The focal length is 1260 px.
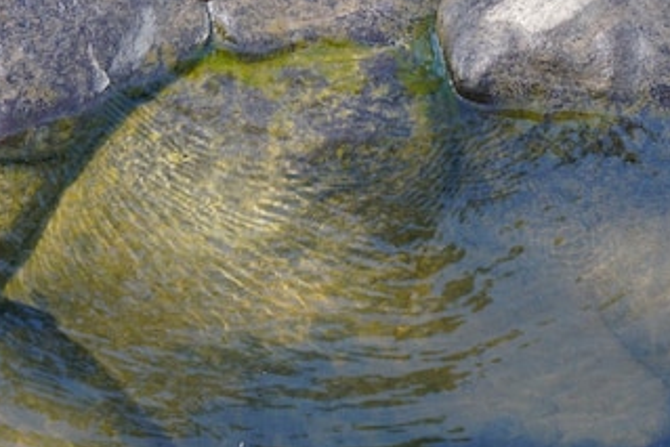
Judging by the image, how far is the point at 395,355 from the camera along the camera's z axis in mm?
3180

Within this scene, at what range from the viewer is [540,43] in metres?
3.62

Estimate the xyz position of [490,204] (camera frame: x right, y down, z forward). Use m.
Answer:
(0.43, -0.05, 3.49)

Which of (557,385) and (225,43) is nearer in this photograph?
(557,385)

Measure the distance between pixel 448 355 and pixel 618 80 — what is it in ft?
3.35

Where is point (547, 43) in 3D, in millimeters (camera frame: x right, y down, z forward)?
(618, -526, 3616)

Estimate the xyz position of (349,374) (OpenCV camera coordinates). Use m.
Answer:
(0.04, 0.38, 3.15)

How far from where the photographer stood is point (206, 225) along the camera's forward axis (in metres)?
3.43

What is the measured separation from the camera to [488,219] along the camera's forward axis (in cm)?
346

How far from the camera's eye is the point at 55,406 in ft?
10.2

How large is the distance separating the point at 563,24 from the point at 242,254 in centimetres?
117

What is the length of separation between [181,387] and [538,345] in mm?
901

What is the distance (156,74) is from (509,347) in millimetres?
1333

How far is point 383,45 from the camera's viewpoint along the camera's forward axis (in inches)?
147

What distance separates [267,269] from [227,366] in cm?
29

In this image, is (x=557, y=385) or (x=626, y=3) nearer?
(x=557, y=385)

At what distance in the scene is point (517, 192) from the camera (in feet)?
11.5

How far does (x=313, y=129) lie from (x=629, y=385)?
43.9 inches

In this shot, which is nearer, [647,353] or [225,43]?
[647,353]

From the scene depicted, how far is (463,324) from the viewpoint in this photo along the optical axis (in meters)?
3.24

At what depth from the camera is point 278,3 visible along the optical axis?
3.80 meters
